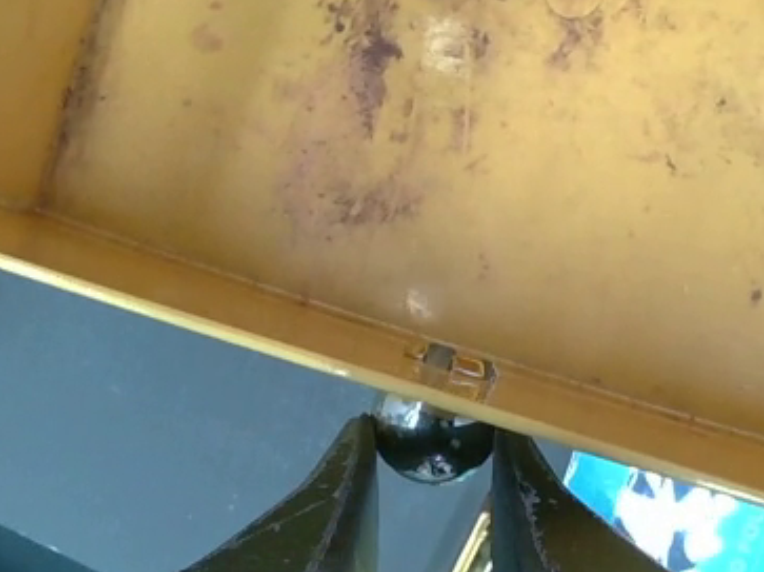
**Question:** By how much should the gripper move forward to bring its tips level with the orange drawer at (588, 87) (m)? Leave out the unit.
**Answer:** 0.076

**Question:** On which side, left or right, of the fingers is the orange drawer at (588, 87)?
**Answer:** right

